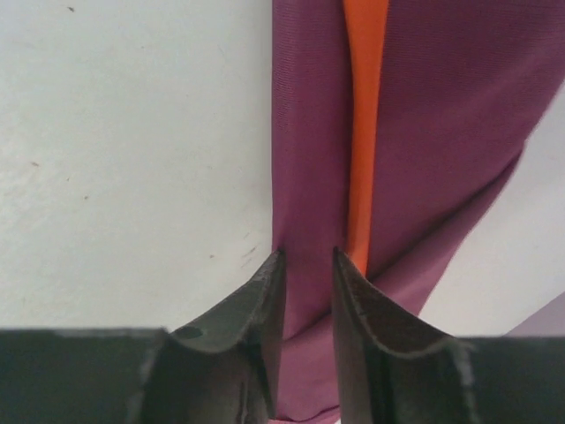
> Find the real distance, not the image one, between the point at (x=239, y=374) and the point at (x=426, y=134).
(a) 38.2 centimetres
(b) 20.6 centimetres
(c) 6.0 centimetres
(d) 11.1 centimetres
d
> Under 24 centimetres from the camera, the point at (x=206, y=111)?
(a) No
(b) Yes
b
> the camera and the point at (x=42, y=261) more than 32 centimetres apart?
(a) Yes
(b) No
b
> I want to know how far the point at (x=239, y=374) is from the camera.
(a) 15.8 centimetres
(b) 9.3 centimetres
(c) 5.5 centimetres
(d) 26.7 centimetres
c
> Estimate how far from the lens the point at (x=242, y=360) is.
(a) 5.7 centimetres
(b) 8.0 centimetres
a
